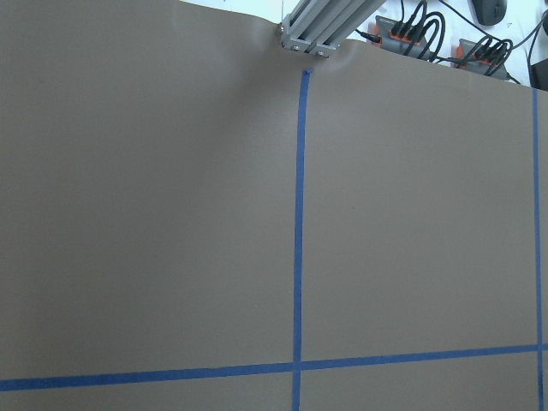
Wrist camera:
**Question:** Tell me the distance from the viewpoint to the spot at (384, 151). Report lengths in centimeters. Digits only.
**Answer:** 51.8

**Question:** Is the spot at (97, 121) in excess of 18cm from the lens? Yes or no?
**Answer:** Yes.

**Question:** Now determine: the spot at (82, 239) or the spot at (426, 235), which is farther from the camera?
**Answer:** spot at (426, 235)

